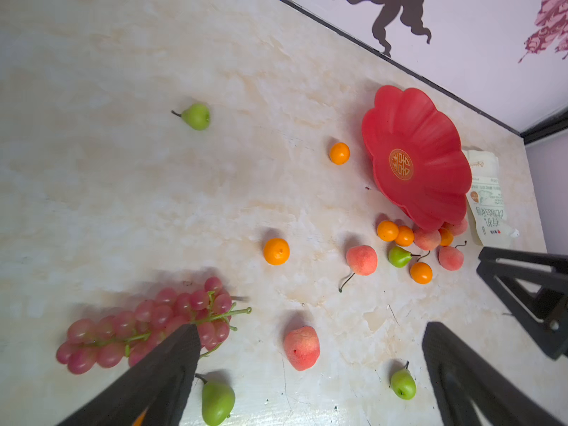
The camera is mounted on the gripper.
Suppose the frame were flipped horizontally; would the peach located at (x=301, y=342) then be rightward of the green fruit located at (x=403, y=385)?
Yes.
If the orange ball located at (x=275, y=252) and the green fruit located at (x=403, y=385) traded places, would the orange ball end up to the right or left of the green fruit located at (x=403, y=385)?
Right.
